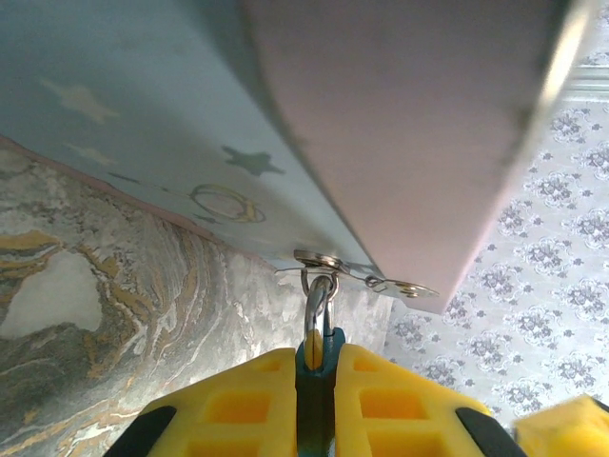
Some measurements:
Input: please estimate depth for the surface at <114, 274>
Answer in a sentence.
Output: The camera's distance to the surface at <114, 274> comes out to 8.9 cm.
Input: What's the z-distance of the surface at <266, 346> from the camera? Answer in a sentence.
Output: The camera is separated from the surface at <266, 346> by 17.9 cm.
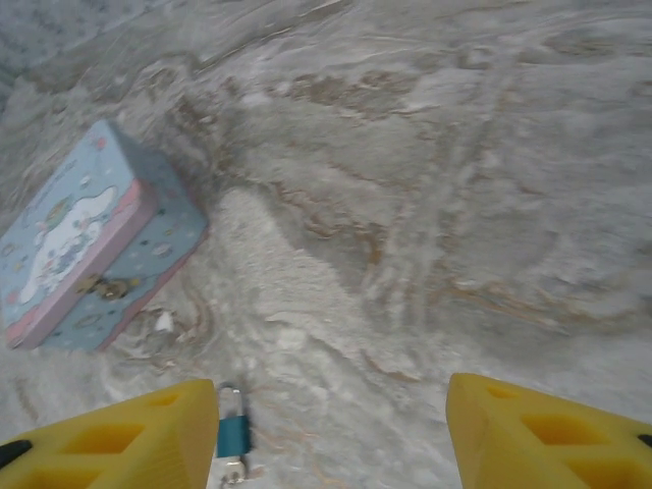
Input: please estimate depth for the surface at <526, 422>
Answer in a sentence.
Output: The camera's distance to the surface at <526, 422> comes out to 7.0 cm.
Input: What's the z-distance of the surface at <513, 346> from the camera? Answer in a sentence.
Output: The camera is separated from the surface at <513, 346> by 21.3 cm.
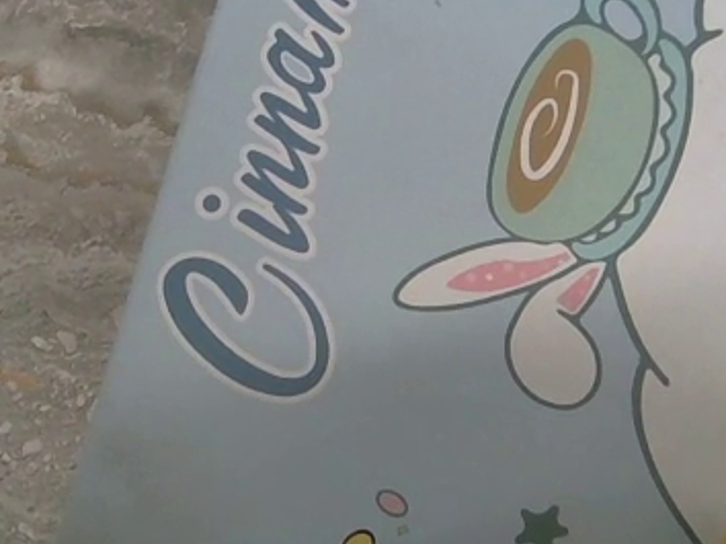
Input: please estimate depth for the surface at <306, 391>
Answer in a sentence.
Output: The camera's distance to the surface at <306, 391> comes out to 9.9 cm.
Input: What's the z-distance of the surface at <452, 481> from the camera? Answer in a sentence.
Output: The camera is separated from the surface at <452, 481> by 9.8 cm.
